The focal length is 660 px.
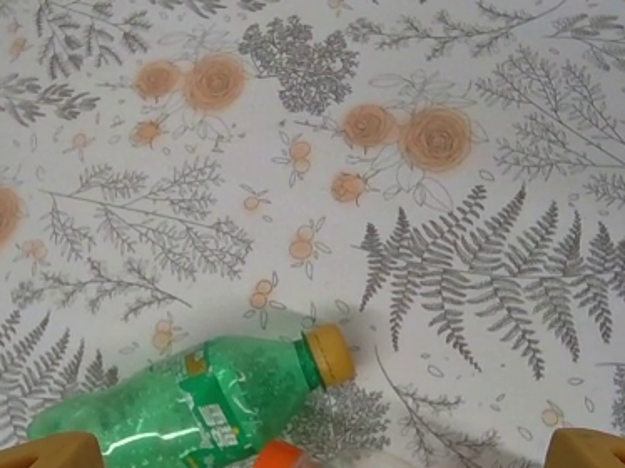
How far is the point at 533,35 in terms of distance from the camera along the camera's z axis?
376 millimetres

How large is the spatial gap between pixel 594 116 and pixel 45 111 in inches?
13.69

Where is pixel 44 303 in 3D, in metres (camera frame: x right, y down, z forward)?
(-0.164, 0.042, 0.405)

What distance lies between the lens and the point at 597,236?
336 millimetres

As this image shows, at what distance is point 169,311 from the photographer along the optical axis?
1.256ft

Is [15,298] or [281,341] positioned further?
[15,298]

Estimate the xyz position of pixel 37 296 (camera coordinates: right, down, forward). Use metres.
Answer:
(-0.170, 0.039, 0.408)

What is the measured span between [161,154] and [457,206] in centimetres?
18.6

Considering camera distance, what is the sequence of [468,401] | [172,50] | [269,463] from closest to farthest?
[269,463] → [468,401] → [172,50]

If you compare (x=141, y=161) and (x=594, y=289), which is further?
(x=141, y=161)

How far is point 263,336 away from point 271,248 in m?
0.05

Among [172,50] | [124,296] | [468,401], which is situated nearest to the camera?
[468,401]

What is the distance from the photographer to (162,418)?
30.4 centimetres

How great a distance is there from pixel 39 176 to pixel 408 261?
25.0 cm

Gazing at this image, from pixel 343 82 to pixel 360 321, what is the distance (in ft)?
0.48

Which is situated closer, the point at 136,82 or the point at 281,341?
the point at 281,341

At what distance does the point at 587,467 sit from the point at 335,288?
283mm

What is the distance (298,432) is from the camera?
1.133ft

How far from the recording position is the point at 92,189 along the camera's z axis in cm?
42.0

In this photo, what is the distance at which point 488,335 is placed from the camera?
0.34 m

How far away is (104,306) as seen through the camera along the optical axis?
0.39 meters

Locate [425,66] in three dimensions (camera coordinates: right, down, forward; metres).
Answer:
(0.067, -0.099, 0.387)

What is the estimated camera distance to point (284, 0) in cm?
42.5
